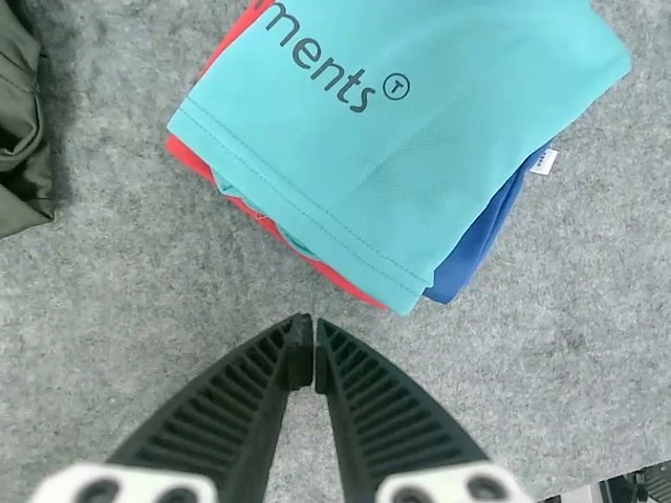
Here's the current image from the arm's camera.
What's the as-the-crow-flies distance from the spot at pixel column 641, row 286 to the teal shirt near column 408, row 136, in cm? Just the number.
21.3
How far is the spot at pixel column 437, row 165 to the spot at pixel column 42, row 473, in cm? Just the number.
26.3
Which is nearest the camera out of the spot at pixel column 522, row 218 and the teal shirt near column 408, row 136?
teal shirt near column 408, row 136
In terms of distance to the camera, which is greater: the spot at pixel column 437, row 165 or the spot at pixel column 7, row 476?
spot at pixel column 7, row 476
need distance the spot at pixel column 634, row 188 to the spot at pixel column 586, row 351
(Unit: cm) Just the number.
11.1
Check if the spot at pixel column 634, row 188 is closer to camera than the spot at pixel column 42, row 473. Answer yes or no.
No
Depth to the spot at pixel column 641, row 286, please. (Unit: cm) Just the number.
31.4
What is the distance between the camera and the spot at pixel column 586, row 351, in cm? Just the number.
31.1
